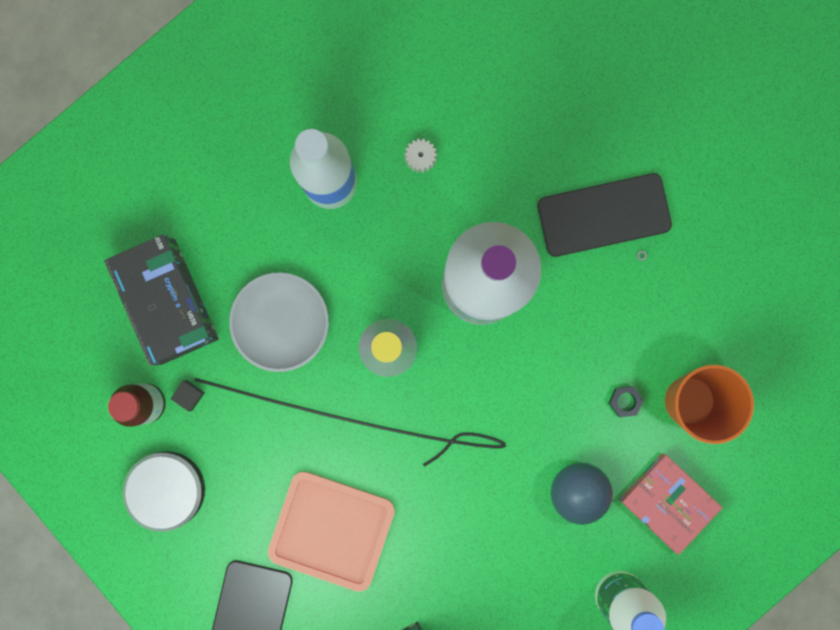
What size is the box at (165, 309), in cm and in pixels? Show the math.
Actual span ~ 12.8 cm
Endpoints: (137, 245), (185, 355)
Span in the image = sqrt((185 - 137)**2 + (355 - 245)**2) = 120 px
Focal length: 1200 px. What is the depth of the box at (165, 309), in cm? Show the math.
Depth = focal length * actual span / span in the image = 1200 * 12.8 / 120 = 128.0 cm
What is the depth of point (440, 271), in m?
1.346
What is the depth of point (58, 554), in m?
2.228
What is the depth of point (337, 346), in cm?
134.3
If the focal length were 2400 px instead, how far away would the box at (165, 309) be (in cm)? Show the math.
Depth = focal length * actual span / span in the image = 2400 * 12.8 / 120 = 256.0 cm
